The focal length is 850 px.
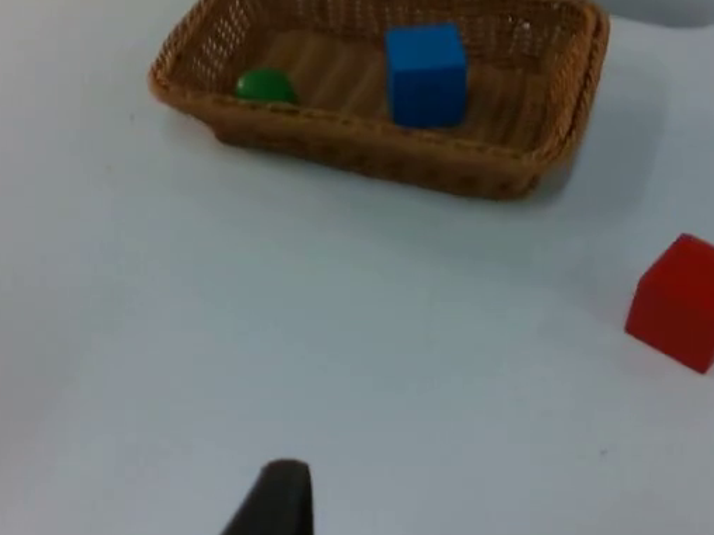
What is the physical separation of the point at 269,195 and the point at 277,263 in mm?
65

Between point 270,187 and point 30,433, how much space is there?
0.226 metres

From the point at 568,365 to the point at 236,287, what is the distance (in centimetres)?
20.1

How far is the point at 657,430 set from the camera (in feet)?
1.461

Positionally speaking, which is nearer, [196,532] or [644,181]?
[196,532]

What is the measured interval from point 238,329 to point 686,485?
254mm

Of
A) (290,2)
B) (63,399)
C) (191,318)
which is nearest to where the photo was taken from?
(63,399)

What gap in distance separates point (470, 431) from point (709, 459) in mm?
119

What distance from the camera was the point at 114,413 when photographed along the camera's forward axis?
18.21 inches

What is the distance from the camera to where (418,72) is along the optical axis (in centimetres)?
56.7

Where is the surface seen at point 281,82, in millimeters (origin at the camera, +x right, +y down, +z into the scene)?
(-51, -127, 590)

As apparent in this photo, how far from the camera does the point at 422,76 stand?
0.569 m

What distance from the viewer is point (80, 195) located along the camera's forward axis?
1.929ft

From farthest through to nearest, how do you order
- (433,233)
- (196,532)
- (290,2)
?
(290,2)
(433,233)
(196,532)

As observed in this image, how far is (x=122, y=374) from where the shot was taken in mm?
481

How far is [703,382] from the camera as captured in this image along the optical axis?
46.6cm

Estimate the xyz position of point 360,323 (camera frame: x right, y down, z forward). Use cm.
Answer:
(0.2, 3.3, 50.1)

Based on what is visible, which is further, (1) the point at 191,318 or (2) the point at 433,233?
(2) the point at 433,233

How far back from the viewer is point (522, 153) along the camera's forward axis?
0.512 metres

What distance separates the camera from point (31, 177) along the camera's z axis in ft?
1.976

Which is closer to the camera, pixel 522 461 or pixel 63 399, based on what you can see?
pixel 522 461

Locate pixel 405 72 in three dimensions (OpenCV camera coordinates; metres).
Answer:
(0.032, -0.128, 0.566)

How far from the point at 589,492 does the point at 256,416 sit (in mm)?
175
